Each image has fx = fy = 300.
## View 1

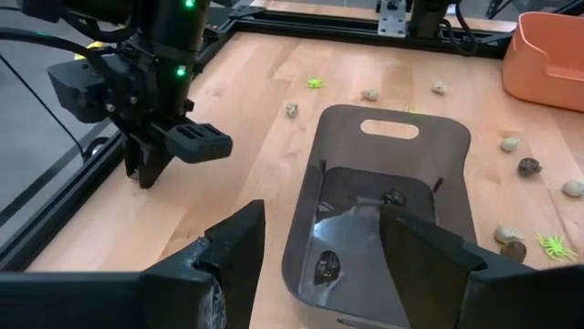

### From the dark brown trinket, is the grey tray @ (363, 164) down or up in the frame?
up

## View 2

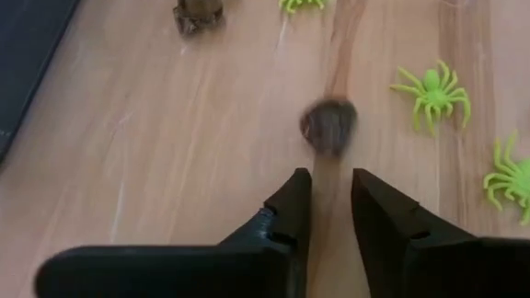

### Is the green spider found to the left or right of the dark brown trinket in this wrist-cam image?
right

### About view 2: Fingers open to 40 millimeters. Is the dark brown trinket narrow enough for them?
yes

